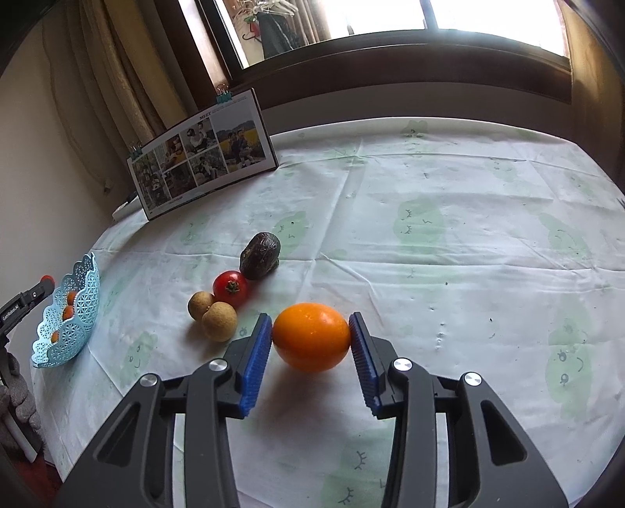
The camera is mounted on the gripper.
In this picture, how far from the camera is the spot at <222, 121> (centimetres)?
32.7 cm
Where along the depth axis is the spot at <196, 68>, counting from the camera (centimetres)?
57.6 cm
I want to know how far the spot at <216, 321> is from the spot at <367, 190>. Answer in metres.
0.193 m
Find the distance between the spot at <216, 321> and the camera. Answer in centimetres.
15.2 cm
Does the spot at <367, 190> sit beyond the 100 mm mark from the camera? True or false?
true
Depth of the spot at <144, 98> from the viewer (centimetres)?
56.7 cm
